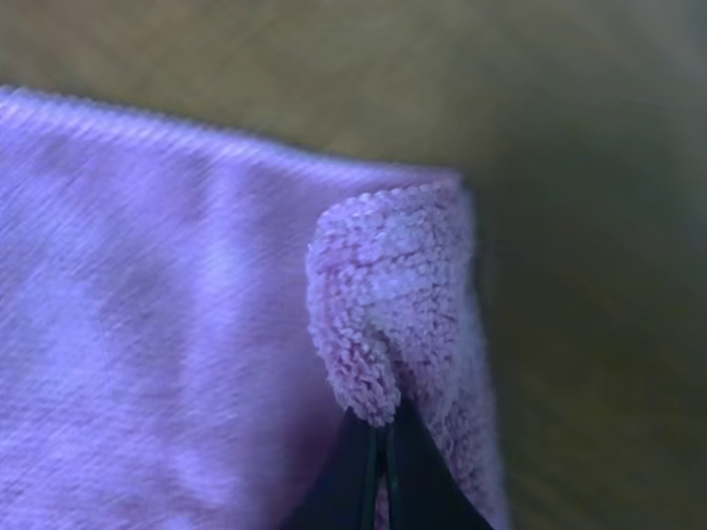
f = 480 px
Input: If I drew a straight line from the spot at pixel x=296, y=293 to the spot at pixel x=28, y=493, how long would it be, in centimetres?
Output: Roughly 6.6 cm.
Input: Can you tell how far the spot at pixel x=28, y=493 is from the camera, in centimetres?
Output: Roughly 9.8 cm.
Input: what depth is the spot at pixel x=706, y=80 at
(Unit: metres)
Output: Roughly 0.140 m.
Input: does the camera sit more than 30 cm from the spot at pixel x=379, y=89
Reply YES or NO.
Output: NO.
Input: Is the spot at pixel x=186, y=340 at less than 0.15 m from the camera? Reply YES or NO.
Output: YES.
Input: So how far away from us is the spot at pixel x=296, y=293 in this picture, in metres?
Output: Roughly 0.108 m.
